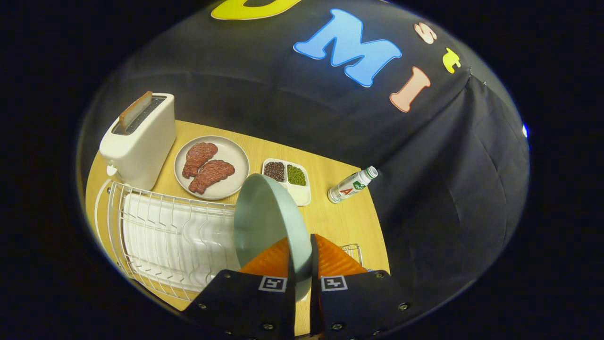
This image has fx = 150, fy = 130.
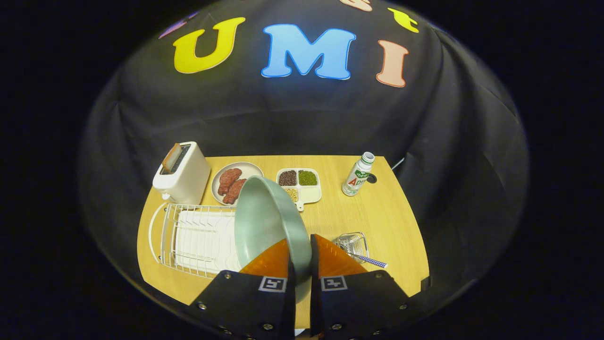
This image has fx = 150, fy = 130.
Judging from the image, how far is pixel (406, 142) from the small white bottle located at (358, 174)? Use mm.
Around 620 mm
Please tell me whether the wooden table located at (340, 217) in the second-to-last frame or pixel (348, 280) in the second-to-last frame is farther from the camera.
The wooden table located at (340, 217) in the second-to-last frame
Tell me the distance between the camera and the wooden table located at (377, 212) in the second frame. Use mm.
Around 509 mm
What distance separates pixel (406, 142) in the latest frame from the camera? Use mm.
Around 800 mm
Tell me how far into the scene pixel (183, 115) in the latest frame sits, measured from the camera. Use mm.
Around 461 mm
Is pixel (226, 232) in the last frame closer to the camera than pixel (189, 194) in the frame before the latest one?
No
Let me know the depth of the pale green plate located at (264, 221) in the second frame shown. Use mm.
Around 217 mm
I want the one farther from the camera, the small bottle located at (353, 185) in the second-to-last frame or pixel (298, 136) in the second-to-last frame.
Pixel (298, 136) in the second-to-last frame
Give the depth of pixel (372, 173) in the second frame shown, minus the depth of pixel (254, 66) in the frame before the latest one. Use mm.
313 mm
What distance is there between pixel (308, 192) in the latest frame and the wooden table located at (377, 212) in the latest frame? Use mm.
Around 271 mm
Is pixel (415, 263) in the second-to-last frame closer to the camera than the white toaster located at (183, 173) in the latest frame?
No
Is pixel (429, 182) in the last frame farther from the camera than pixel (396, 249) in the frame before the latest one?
No
